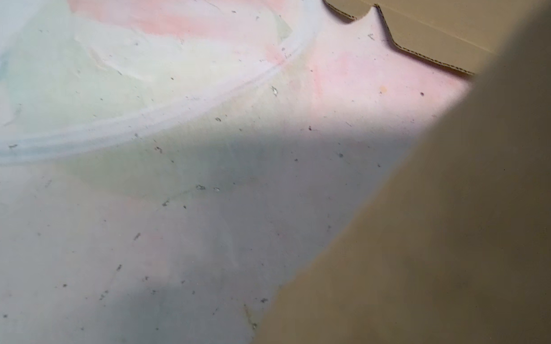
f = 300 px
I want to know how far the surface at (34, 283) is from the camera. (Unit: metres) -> 0.129
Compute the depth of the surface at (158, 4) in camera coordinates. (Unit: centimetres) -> 24.5
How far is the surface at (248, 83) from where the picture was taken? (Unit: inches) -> 8.8
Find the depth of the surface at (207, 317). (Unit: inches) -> 5.4
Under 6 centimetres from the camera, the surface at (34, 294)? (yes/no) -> no
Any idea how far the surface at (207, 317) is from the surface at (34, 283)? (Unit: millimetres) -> 83
